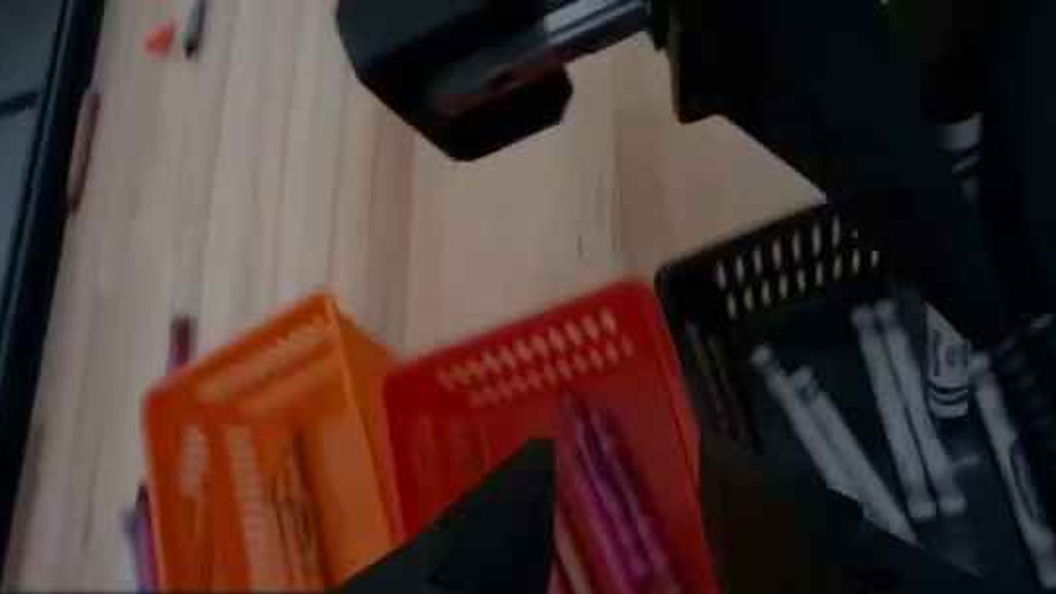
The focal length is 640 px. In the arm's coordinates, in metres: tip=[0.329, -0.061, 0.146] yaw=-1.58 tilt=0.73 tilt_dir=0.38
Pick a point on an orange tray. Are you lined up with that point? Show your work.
Orange tray: at (262, 471)
Going straight down, the gripper lands at: (733, 521)
Offset right in the picture ≈ -0.227 m
Offset up in the picture ≈ 0.029 m
Picture right, in the arm's axes = (cos(yaw), sin(yaw)) = (cos(-1.58), sin(-1.58)) = (-0.009, -1.000)
Picture up, in the arm's axes = (-sin(yaw), cos(yaw)) = (1.000, -0.009)
Move = offset right × picture right + offset up × picture up = -0.227 × (-0.009, -1.000) + 0.029 × (1.000, -0.009) = (0.031, 0.227) m
Target = tip + move = (0.329, -0.061) + (0.031, 0.227) = (0.360, 0.166) m
Length of the move = √(0.031² + 0.227²) = 0.229 m
Lined up (within 0.02 m)? 0.229 ≥ 0.02, so no
